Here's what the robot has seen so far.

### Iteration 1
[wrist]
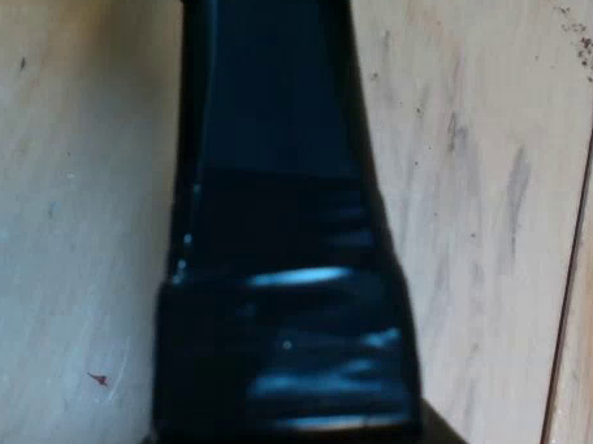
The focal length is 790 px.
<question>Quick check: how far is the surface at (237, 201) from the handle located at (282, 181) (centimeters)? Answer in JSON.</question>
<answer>{"result_cm": 0.6}</answer>
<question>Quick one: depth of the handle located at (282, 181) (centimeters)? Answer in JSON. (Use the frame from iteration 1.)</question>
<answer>{"result_cm": 8.7}</answer>

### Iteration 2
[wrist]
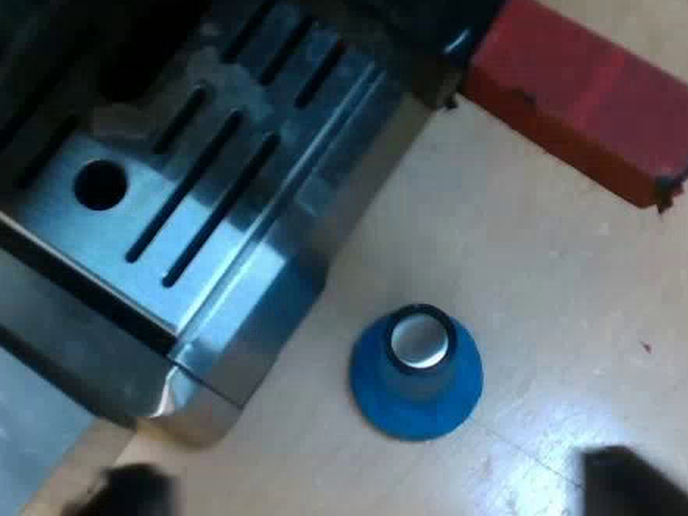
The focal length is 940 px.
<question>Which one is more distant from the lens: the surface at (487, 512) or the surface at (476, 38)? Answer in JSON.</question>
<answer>{"result": "surface at (487, 512)"}</answer>
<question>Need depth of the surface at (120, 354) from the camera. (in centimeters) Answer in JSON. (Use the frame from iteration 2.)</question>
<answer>{"result_cm": 32.4}</answer>
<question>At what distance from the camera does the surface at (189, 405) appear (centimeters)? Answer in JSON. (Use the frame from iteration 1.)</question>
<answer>{"result_cm": 7.4}</answer>
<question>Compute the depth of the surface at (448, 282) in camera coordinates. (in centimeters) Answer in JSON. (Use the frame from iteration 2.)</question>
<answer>{"result_cm": 37.9}</answer>
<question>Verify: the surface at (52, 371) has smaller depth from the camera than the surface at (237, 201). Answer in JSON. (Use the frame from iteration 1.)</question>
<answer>{"result": false}</answer>
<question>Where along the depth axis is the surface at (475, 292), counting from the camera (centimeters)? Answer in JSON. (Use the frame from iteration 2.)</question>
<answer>{"result_cm": 37.7}</answer>
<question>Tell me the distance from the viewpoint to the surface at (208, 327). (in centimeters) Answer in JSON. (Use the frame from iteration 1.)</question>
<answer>{"result_cm": 7.8}</answer>
